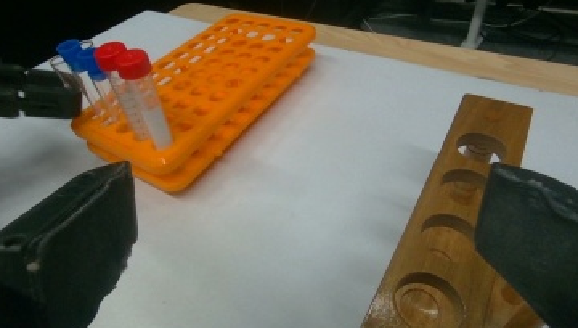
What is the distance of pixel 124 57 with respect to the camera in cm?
20.8

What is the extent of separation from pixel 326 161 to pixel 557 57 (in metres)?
1.662

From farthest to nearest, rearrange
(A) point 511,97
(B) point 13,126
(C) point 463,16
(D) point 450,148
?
(C) point 463,16
(B) point 13,126
(A) point 511,97
(D) point 450,148

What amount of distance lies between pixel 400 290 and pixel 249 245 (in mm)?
132

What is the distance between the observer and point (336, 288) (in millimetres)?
221

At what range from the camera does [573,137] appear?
0.971 ft

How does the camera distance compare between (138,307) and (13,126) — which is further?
(13,126)

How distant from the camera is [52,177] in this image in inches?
12.32

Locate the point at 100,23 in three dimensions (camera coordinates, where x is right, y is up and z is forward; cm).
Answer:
(-64.0, 47.7, 113.2)

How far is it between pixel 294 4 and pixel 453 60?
1.303 m

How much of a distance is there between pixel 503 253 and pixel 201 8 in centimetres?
66.4

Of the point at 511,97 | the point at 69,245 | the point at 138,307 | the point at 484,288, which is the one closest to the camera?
the point at 69,245

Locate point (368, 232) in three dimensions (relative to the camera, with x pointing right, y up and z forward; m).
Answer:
(0.055, -0.047, 0.248)

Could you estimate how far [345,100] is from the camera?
359mm

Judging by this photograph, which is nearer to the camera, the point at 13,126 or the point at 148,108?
the point at 148,108

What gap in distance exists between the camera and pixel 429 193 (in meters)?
0.160

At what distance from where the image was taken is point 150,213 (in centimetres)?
27.4

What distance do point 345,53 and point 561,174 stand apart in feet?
0.819

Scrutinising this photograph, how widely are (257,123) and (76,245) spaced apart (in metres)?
0.290

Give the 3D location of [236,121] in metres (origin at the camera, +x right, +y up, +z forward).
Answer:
(-0.048, 0.039, 0.314)

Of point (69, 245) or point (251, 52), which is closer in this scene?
point (69, 245)

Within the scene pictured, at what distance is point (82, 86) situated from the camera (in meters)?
0.258

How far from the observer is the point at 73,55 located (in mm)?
236
